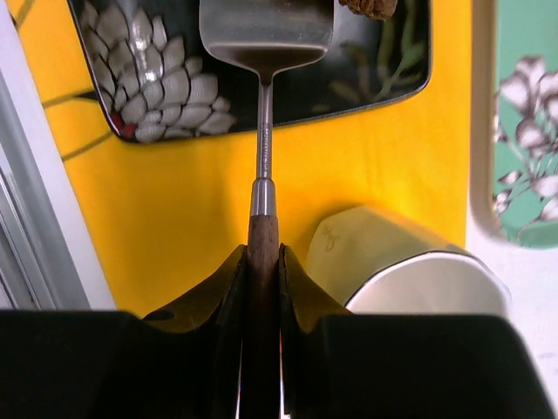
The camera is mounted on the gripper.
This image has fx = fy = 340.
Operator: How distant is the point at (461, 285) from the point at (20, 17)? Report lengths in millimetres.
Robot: 271 mm
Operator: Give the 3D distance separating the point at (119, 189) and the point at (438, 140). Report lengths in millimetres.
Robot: 218 mm
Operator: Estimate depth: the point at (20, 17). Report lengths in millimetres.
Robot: 194 mm
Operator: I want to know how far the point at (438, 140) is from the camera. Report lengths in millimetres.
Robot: 231 mm
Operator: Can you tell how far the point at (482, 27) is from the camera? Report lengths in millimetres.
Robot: 219 mm
